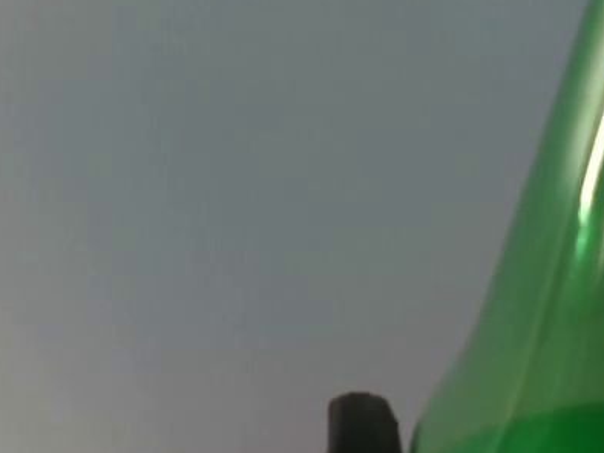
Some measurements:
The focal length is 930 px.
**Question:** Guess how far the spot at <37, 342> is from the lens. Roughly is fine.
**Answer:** Around 334 mm.

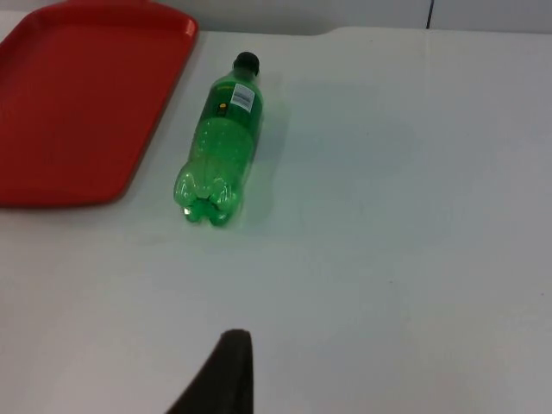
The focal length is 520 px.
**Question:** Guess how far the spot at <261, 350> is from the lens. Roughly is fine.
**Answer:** Around 423 mm.

